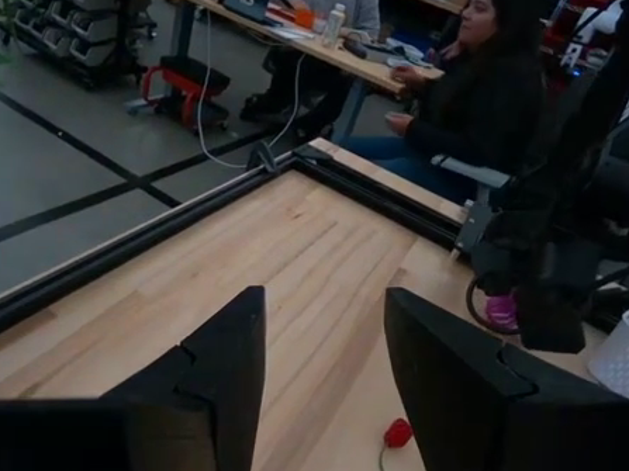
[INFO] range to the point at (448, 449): 77 mm
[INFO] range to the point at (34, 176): 1957 mm
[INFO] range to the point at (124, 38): 2975 mm
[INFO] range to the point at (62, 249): 1646 mm
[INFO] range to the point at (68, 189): 1959 mm
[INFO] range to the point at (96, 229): 1796 mm
